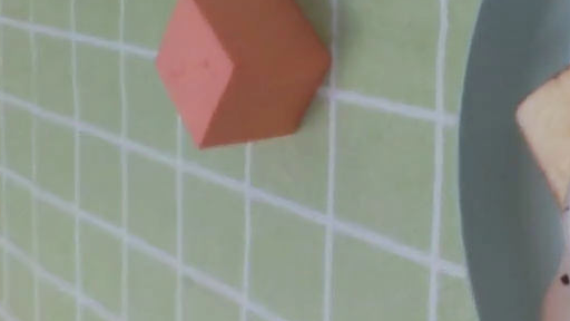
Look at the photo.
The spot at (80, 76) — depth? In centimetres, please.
Approx. 48.6 centimetres
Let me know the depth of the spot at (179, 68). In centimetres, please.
Approx. 32.5 centimetres
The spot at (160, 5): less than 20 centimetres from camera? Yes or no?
No
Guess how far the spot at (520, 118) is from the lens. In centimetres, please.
Approx. 21.8 centimetres
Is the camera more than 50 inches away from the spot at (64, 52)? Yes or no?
No
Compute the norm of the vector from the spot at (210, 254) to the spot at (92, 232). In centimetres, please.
Approx. 11.4 centimetres
